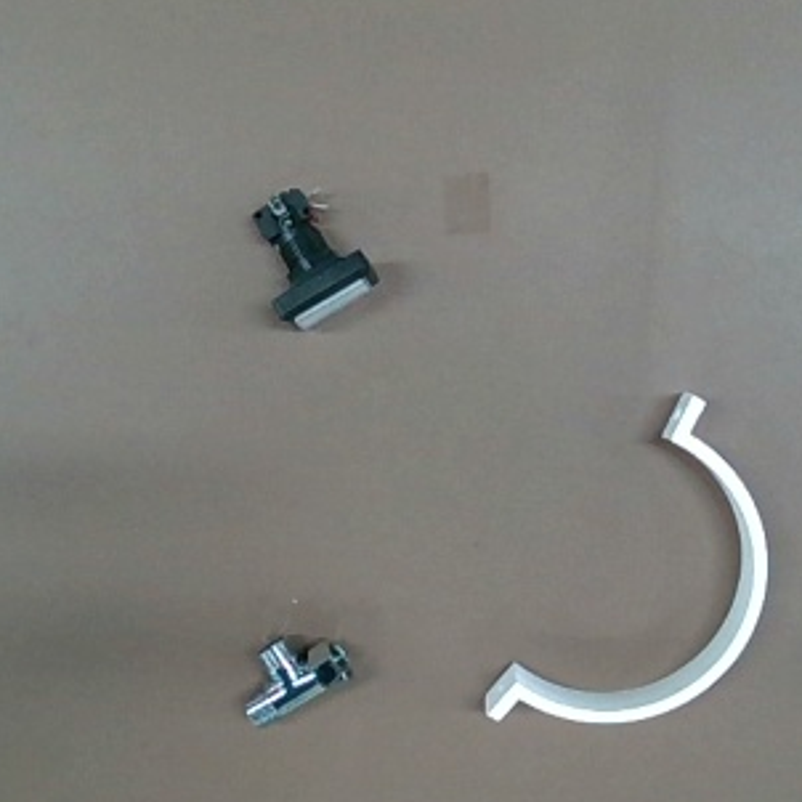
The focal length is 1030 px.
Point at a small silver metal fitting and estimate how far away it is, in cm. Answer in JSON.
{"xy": [296, 678], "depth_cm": 53.4}
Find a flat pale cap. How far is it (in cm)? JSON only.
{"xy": [312, 272], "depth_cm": 49.9}
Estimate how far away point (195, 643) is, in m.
0.549
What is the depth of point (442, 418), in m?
0.531
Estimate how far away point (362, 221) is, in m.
0.520
